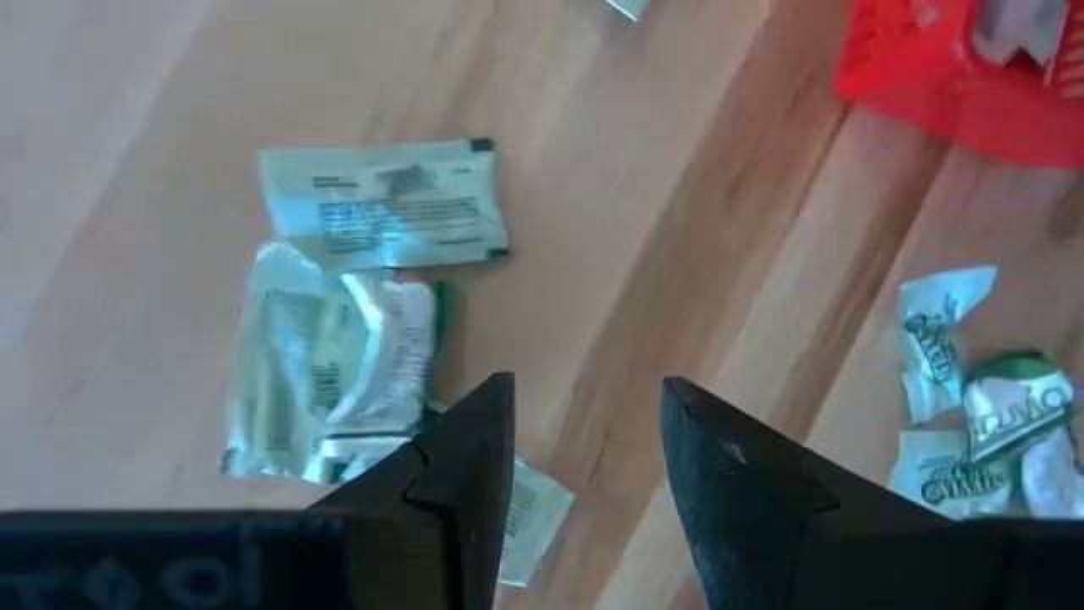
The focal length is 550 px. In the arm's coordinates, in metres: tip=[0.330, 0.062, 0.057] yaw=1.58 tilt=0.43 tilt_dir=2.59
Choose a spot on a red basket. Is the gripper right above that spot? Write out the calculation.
Red basket: at (1006, 109)
Going straight down, the gripper lands at: (535, 375)
Offset right in the picture ≈ 0.129 m
Offset up in the picture ≈ 0.077 m
Picture right, in the arm's axes = (cos(yaw), sin(yaw)) = (cos(1.58), sin(1.58)) = (-0.009, 1.000)
Picture up, in the arm's axes = (-sin(yaw), cos(yaw)) = (-1.000, -0.009)
Move = offset right · picture right + offset up · picture up = 0.129 · (-0.009, 1.000) + 0.077 · (-1.000, -0.009) = (-0.078, 0.128) m
Target = tip + move = (0.330, 0.062) + (-0.078, 0.128) = (0.252, 0.190) m
Distance to move = √((-0.078)² + 0.128²) = 0.150 m
Lined up (within 0.02 m)? 0.150 ≥ 0.02, so no
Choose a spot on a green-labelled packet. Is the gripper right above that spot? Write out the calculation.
Green-labelled packet: at (1018, 397)
Going straight down, the gripper lands at: (535, 375)
Offset right in the picture ≈ 0.189 m
Offset up in the picture ≈ -0.014 m
Picture right, in the arm's axes = (cos(yaw), sin(yaw)) = (cos(1.58), sin(1.58)) = (-0.009, 1.000)
Picture up, in the arm's axes = (-sin(yaw), cos(yaw)) = (-1.000, -0.009)
Move = offset right · picture right + offset up · picture up = 0.189 · (-0.009, 1.000) + (-0.014) · (-1.000, -0.009) = (0.012, 0.189) m
Target = tip + move = (0.330, 0.062) + (0.012, 0.189) = (0.342, 0.251) m
Distance to move = √(0.012² + 0.189²) = 0.189 m
Lined up (within 0.02 m)? 0.189 ≥ 0.02, so no
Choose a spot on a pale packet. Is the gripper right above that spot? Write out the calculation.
Pale packet: at (961, 488)
Going straight down, the gripper lands at: (535, 375)
Offset right in the picture ≈ 0.167 m
Offset up in the picture ≈ -0.049 m
Picture right, in the arm's axes = (cos(yaw), sin(yaw)) = (cos(1.58), sin(1.58)) = (-0.009, 1.000)
Picture up, in the arm's axes = (-sin(yaw), cos(yaw)) = (-1.000, -0.009)
Move = offset right · picture right + offset up · picture up = 0.167 · (-0.009, 1.000) + (-0.049) · (-1.000, -0.009) = (0.047, 0.167) m
Target = tip + move = (0.330, 0.062) + (0.047, 0.167) = (0.377, 0.229) m
Distance to move = √(0.047² + 0.167²) = 0.173 m
Lined up (within 0.02 m)? 0.173 ≥ 0.02, so no
